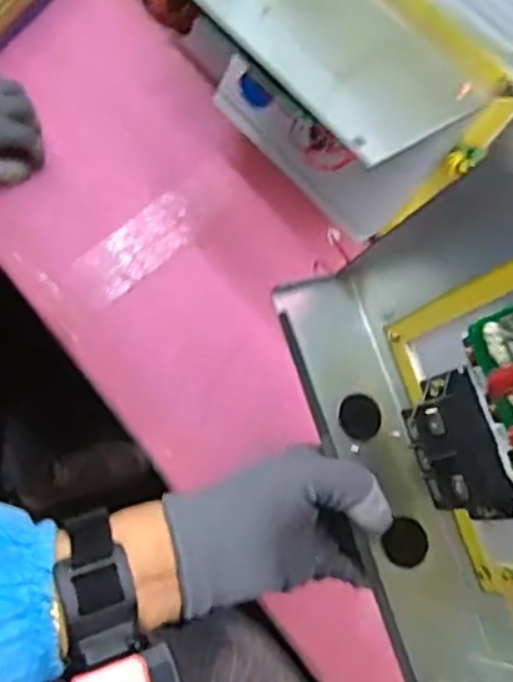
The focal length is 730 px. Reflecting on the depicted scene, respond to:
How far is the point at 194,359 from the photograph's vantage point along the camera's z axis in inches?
25.42

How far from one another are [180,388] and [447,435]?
12.11 inches

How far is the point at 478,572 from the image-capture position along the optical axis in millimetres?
418

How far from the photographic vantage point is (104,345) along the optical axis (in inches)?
25.36

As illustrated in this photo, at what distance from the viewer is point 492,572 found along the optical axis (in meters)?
0.407

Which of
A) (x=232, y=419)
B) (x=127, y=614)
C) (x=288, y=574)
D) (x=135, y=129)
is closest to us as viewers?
(x=127, y=614)

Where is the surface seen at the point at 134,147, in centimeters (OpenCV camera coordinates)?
(-12.0, -19.0, 69.6)

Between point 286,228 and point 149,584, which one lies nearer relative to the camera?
point 149,584

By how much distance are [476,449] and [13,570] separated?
0.233 meters

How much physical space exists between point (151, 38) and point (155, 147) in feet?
0.414

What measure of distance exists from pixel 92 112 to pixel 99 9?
12.3cm

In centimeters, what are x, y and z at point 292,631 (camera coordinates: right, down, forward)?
(2.8, 23.2, 60.0)

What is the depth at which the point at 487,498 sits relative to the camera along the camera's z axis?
1.231 ft

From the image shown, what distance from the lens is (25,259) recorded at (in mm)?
654

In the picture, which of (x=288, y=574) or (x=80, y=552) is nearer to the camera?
(x=80, y=552)

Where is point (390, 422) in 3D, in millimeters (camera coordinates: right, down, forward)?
(79, 48, 441)

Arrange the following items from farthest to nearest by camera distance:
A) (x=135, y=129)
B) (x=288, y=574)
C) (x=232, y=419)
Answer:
(x=135, y=129), (x=232, y=419), (x=288, y=574)

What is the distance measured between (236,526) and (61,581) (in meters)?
0.090

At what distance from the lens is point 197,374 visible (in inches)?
25.30

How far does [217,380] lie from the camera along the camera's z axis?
64.0 centimetres

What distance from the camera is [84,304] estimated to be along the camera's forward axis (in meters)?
0.651

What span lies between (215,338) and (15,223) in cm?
21.8

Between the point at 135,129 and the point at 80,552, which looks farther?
the point at 135,129
